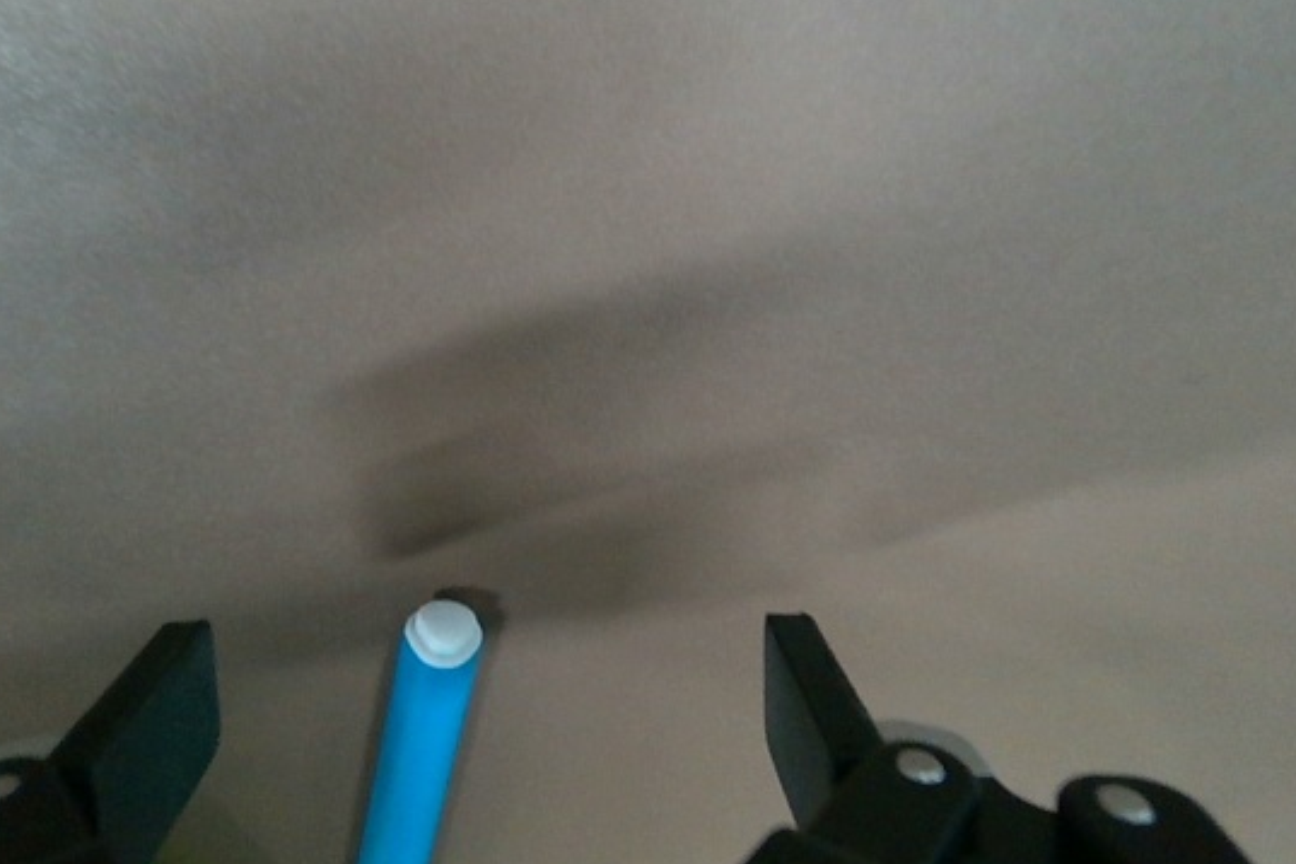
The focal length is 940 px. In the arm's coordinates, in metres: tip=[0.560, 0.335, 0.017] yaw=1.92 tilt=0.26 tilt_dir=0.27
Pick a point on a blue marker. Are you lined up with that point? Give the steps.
Blue marker: pixel (442, 635)
Spot straight below the gripper: (499, 556)
Gap right in the picture ~ -0.011 m
Gap up in the picture ~ -0.012 m
Picture right, in the arm's axes = (cos(yaw), sin(yaw)) = (cos(1.92), sin(1.92)) = (-0.342, 0.940)
Picture up, in the arm's axes = (-sin(yaw), cos(yaw)) = (-0.940, -0.342)
Move = gap right * picture right + gap up * picture up = -0.011 * (-0.342, 0.940) + (-0.012) * (-0.940, -0.342) = (0.015, -0.006) m
Goal = tip + move = (0.560, 0.335) + (0.015, -0.006) = (0.575, 0.329) m
Length of the move = sqrt(0.015**2 + (-0.006)**2) = 0.016 m
Lined up (within 0.02 m)? 0.016 < 0.02, so yes
